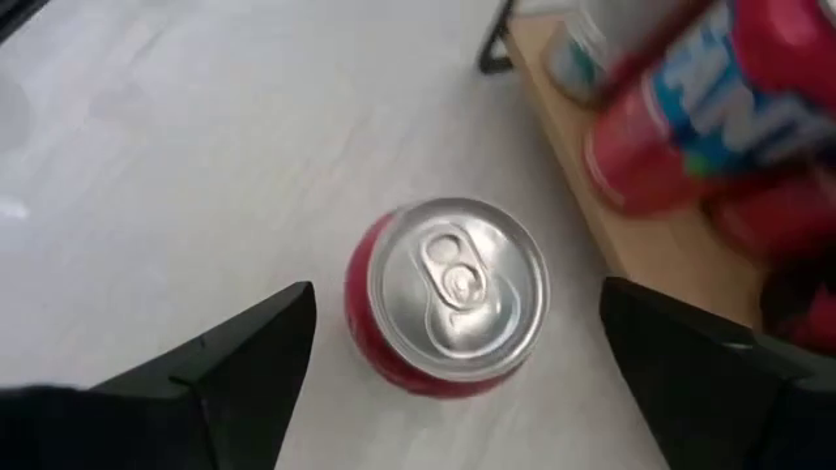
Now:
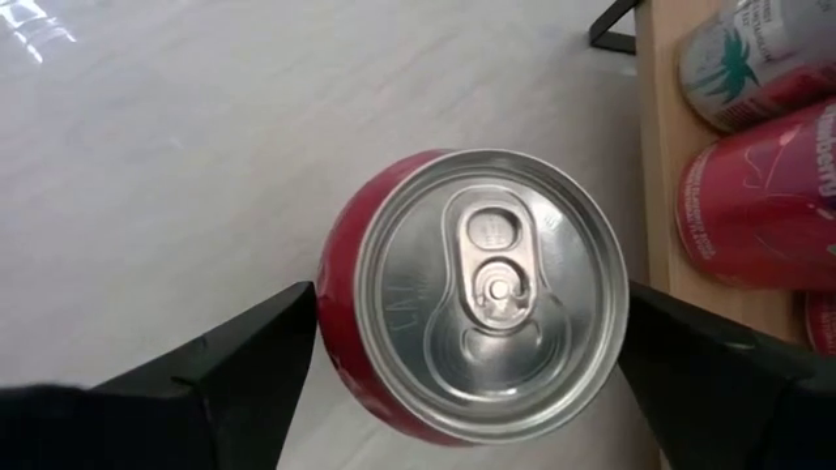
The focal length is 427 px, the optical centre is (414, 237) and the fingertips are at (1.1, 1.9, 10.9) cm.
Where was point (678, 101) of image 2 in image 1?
[559, 96]
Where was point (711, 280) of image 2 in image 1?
[635, 218]
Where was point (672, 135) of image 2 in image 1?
[563, 122]
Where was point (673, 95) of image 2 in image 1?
[553, 93]
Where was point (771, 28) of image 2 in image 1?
[592, 32]
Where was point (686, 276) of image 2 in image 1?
[616, 221]
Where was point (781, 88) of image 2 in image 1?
[617, 68]
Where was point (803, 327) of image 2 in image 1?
[718, 227]
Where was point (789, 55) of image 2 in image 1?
[610, 47]
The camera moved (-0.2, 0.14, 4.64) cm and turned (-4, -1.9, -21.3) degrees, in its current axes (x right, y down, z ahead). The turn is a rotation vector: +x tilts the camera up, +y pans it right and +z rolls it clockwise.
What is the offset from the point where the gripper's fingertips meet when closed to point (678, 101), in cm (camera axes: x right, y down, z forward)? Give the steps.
Same point in image 1: (559, 96)
Lens distortion: small
Without the rotation = (559, 96) rotated by (4, 1.9, 21.3) degrees = (627, 129)
Disparity in x = 627 − 678 = -51 px
Pixels from centre = 627 − 414 = 213 px
Depth = (focal length × move right − pixels from centre × move ahead) / disparity = (427 × (-0.2) − 213 × 4.64) / (-51) = (-85.4 − 988.32) / (-51) = -1073.72 / (-51) = 21.1 cm
Right of the camera ≈ 13.3 cm
Down from the camera ≈ -6.8 cm
Offset = (right, down, depth) − fingertips = (13.3, -6.8, 21.1) − (1.1, 1.9, 10.9) = (12.2, -8.7, 10.2) cm
Between the fingers? no
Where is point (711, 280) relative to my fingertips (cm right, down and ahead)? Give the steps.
Same point in image 1: (635, 218)
Lens distortion: small
Without the rotation = (635, 218) rotated by (4, 1.9, 21.3) degrees = (650, 274)
Disparity in x = 650 − 711 = -61 px
Pixels from centre = 650 − 414 = 236 px
Depth = (focal length × move right − pixels from centre × move ahead) / disparity = (427 × (-0.2) − 236 × 4.64) / (-61) = (-85.4 − 1095.04) / (-61) = -1180.44 / (-61) = 19.4 cm
Right of the camera ≈ 13.7 cm
Down from the camera ≈ 2.0 cm
Offset = (right, down, depth) − fingertips = (13.7, 2.0, 19.4) − (1.1, 1.9, 10.9) = (12.6, 0.1, 8.5) cm
Between the fingers? no
